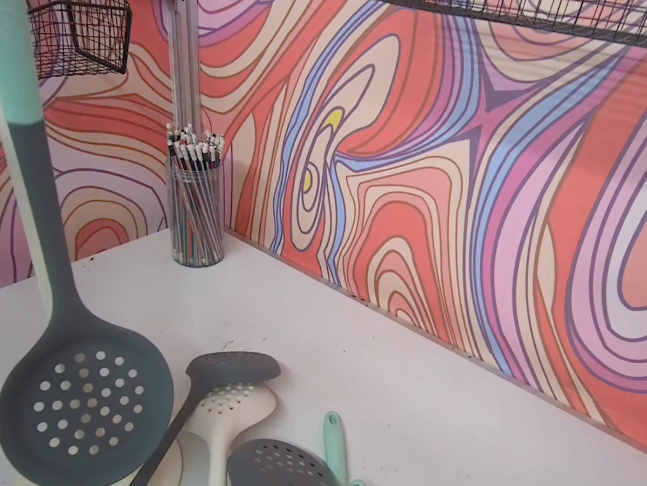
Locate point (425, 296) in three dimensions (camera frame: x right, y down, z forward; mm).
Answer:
(155, 77, 644)

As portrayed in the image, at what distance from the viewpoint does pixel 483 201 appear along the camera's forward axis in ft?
1.837

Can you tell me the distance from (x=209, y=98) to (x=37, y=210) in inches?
24.39

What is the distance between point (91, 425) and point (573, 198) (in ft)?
1.710

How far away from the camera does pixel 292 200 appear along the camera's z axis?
755 mm

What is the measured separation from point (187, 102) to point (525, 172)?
587mm

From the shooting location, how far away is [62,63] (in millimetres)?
630

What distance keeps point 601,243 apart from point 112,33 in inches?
25.40

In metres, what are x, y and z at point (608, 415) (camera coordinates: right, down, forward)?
(0.363, 0.205, 0.520)

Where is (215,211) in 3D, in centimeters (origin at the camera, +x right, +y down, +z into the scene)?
(-17.0, -4.2, 68.8)

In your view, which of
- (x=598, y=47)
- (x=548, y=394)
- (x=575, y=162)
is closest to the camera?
(x=598, y=47)

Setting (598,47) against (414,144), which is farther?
(414,144)

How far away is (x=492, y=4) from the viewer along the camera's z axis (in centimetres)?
49.7

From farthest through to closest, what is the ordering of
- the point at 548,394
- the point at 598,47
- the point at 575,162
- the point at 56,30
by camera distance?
the point at 56,30, the point at 548,394, the point at 575,162, the point at 598,47

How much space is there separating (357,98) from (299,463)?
46.3 centimetres

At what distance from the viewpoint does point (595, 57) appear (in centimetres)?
45.4

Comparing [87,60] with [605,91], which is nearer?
[605,91]

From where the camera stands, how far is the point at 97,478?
286 mm

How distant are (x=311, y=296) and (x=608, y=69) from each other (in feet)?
1.488

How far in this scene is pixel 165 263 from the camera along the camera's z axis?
2.326 feet

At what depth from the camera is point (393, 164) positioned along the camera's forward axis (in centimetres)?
62.4

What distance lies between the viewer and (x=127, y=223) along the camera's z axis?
31.50 inches

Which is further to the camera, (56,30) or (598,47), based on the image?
(56,30)
